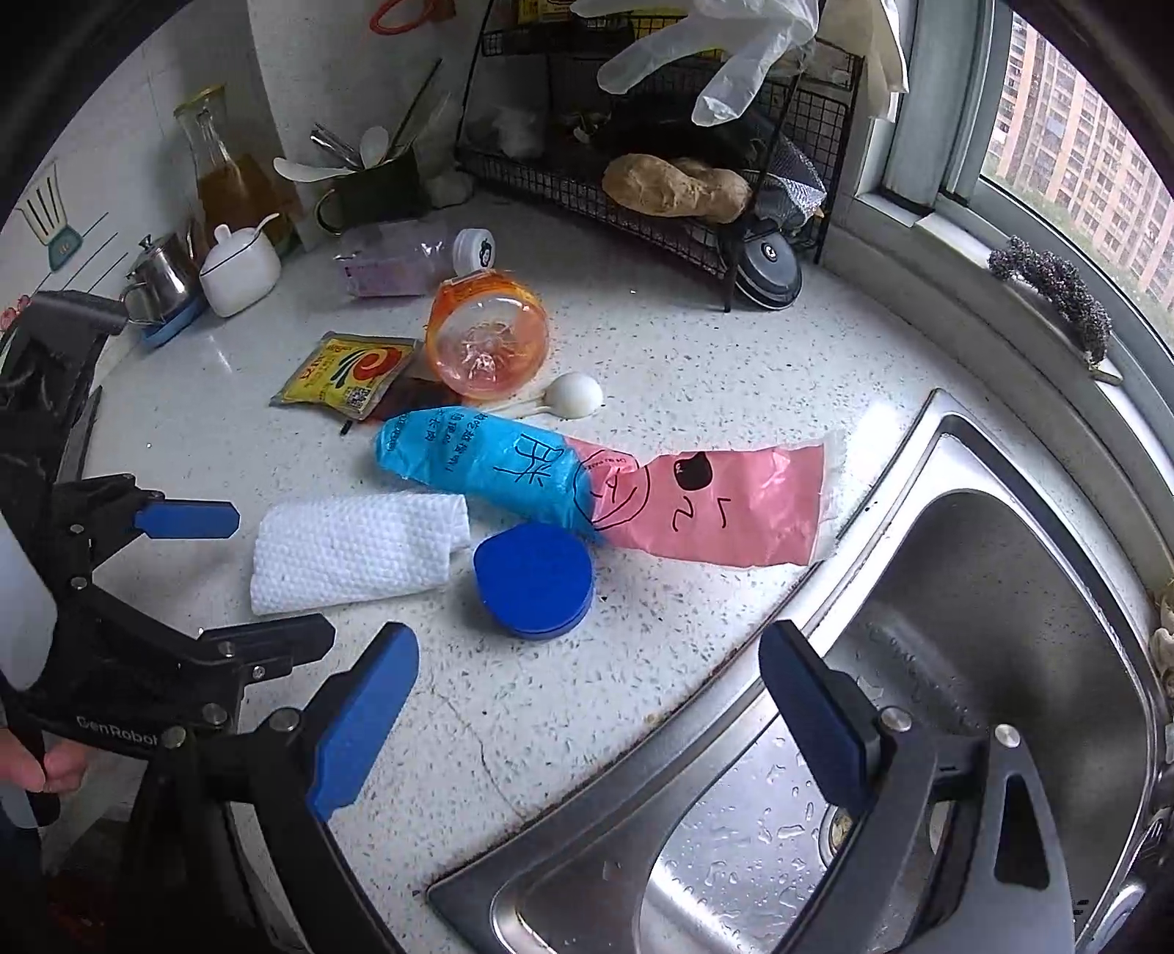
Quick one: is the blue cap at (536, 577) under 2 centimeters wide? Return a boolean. false
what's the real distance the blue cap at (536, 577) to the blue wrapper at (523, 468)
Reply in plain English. As the crow flies, the blue cap at (536, 577) to the blue wrapper at (523, 468) is 4.9 centimeters.
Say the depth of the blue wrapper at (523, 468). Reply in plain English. As far as I can tell, the blue wrapper at (523, 468) is 18.7 centimeters from the camera.
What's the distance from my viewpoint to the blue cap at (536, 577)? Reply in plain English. As far as I can tell, the blue cap at (536, 577) is 16.3 centimeters from the camera.
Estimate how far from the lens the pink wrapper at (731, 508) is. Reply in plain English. Along the camera's viewing axis, the pink wrapper at (731, 508) is 14.6 centimeters out.
